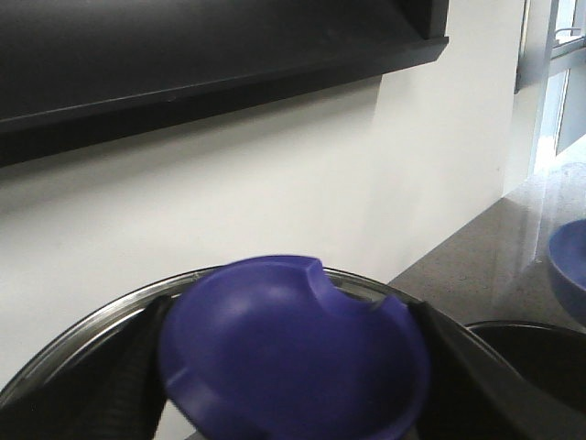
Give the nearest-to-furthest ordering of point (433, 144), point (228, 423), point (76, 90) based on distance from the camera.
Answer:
point (228, 423) < point (76, 90) < point (433, 144)

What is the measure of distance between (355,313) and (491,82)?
700 millimetres

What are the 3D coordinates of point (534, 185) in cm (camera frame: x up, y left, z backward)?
(3.1, -46.9, -88.8)

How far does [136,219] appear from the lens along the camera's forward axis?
333 mm

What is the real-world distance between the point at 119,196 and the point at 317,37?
0.624ft

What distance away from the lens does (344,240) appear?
1.737 feet

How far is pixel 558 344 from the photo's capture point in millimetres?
369

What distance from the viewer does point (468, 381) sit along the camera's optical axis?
0.255 ft

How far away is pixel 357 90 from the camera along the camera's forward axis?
18.98 inches

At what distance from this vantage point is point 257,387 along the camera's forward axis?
99mm

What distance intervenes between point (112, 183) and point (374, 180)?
320mm

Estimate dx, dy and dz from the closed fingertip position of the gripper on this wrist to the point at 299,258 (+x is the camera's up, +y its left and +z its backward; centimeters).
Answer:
(1.7, -0.2, -0.7)

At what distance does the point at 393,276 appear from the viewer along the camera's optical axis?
63.5 centimetres

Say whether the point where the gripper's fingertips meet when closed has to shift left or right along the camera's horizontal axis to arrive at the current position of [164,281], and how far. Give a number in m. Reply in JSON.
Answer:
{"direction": "left", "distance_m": 0.049}

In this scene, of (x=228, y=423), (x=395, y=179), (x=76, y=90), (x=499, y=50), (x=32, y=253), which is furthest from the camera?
(x=499, y=50)

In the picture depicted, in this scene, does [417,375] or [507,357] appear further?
[507,357]

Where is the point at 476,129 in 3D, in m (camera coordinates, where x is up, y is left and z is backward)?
(0.113, -0.287, -0.711)

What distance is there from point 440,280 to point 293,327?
1.823ft

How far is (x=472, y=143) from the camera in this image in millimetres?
716

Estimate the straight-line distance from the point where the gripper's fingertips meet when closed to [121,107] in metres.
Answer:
0.172

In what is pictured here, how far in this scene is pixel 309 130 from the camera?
0.443 m

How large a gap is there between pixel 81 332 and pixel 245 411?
3.34 inches

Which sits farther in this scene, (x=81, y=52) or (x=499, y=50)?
(x=499, y=50)

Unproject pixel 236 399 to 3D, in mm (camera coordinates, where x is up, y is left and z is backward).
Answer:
(-42, 12, -96)

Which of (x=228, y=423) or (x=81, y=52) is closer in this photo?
(x=228, y=423)

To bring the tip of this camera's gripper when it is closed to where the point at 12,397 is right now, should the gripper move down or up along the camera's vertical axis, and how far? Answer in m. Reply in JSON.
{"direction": "down", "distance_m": 0.023}

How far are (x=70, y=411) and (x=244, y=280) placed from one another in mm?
56
